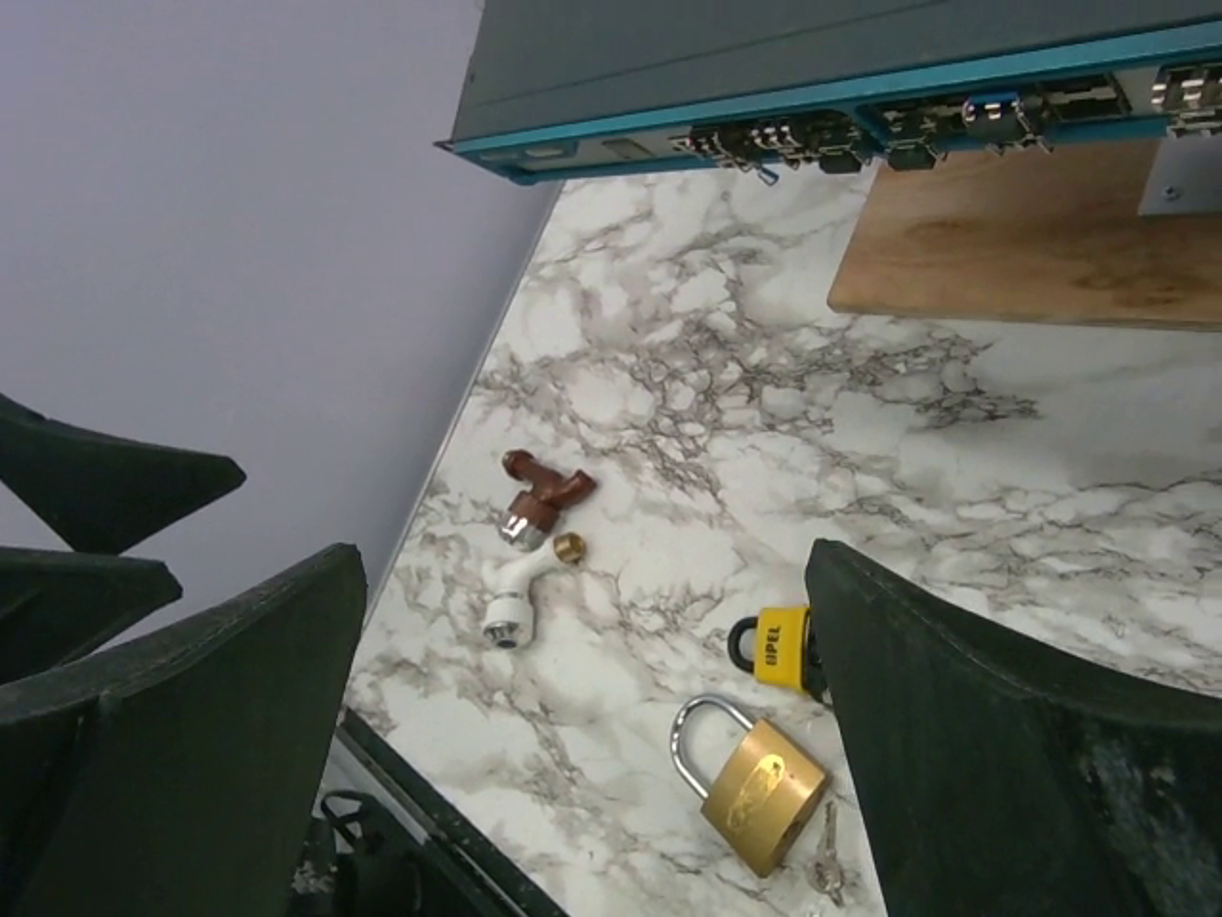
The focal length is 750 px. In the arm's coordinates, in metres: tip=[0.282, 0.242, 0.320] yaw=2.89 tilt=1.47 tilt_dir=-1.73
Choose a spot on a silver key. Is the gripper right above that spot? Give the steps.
Silver key: at (829, 874)
Where the gripper would land: (1017, 769)
Offset right in the image ≈ -0.104 m
Offset up in the image ≈ -0.038 m
Image right, in the arm's axes = (cos(yaw), sin(yaw)) = (cos(2.89), sin(2.89)) = (-0.969, 0.249)
Image up, in the arm's axes = (-sin(yaw), cos(yaw)) = (-0.249, -0.969)
Move = offset right * image right + offset up * image up = -0.104 * (-0.969, 0.249) + (-0.038) * (-0.249, -0.969) = (0.110, 0.011) m
New position = tip + move = (0.282, 0.242) + (0.110, 0.011) = (0.392, 0.253) m
Length of the move = sqrt(0.110^2 + 0.011^2) = 0.111 m
Lined up (within 0.02 m)? 0.111 >= 0.02, so no
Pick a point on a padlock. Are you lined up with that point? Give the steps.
Padlock: at (760, 801)
Where the gripper would land: (1017, 769)
Offset right in the image ≈ -0.130 m
Offset up in the image ≈ -0.002 m
Image right, in the arm's axes = (cos(yaw), sin(yaw)) = (cos(2.89), sin(2.89)) = (-0.969, 0.249)
Image up, in the arm's axes = (-sin(yaw), cos(yaw)) = (-0.249, -0.969)
Move = offset right * image right + offset up * image up = -0.130 * (-0.969, 0.249) + (-0.002) * (-0.249, -0.969) = (0.126, -0.030) m
New position = tip + move = (0.282, 0.242) + (0.126, -0.030) = (0.408, 0.212) m
Length of the move = sqrt(0.126^2 + (-0.030)^2) = 0.130 m
Lined up (within 0.02 m)? 0.130 >= 0.02, so no
